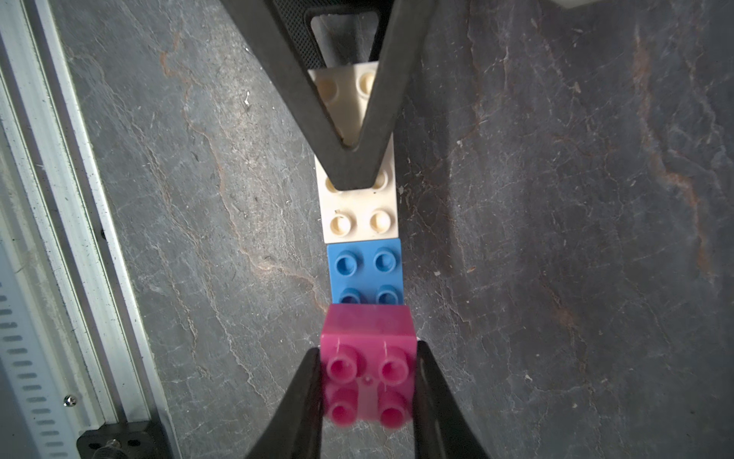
true distance the spot at 101,191 to the white brick at 359,214: 0.206 m
range the pink brick at 367,330 to the spot at 652,314: 0.248 m
the spot at 467,65 camera range: 0.164 m
the white brick at 359,214 distance from viewpoint: 0.102 m
the pink brick at 367,330 compared to the spot at 101,191, nearer: the pink brick at 367,330
true distance the spot at 467,65 to the spot at 86,223: 0.290 m
